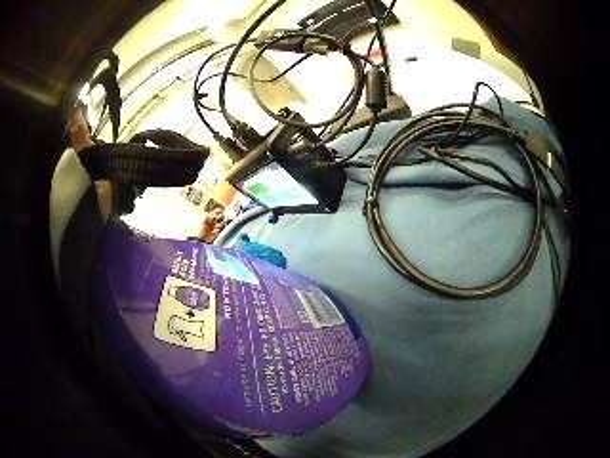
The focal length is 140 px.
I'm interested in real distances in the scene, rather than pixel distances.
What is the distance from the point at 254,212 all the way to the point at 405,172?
246 mm

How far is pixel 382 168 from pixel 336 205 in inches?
2.28

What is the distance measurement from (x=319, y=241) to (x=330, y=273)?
4.0 centimetres

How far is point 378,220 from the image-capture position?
0.322 feet

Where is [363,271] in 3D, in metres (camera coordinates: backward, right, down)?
(-0.101, 0.040, 0.039)

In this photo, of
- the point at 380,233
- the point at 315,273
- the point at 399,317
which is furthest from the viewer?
the point at 315,273

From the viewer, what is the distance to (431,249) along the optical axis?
0.071 metres

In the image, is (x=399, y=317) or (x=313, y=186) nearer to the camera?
(x=399, y=317)

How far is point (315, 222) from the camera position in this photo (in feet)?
0.555

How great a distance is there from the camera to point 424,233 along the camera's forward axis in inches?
3.14

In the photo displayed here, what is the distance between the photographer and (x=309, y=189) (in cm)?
13.0

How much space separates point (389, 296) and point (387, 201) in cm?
7.6

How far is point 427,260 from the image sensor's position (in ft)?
0.230

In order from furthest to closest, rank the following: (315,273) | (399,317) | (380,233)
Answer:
(315,273) > (380,233) > (399,317)

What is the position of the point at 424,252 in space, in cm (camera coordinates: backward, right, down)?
(-7.4, 7.2, 2.0)

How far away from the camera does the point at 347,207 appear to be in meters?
0.145

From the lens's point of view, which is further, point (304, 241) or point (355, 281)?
point (304, 241)

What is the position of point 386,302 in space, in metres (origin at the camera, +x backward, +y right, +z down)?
(-0.077, 0.049, 0.052)

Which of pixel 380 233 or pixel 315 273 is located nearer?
pixel 380 233

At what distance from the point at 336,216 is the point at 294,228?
6.6 cm

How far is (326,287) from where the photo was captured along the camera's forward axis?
0.373 feet

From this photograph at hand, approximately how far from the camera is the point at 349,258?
115 millimetres

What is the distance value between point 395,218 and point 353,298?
0.068 metres
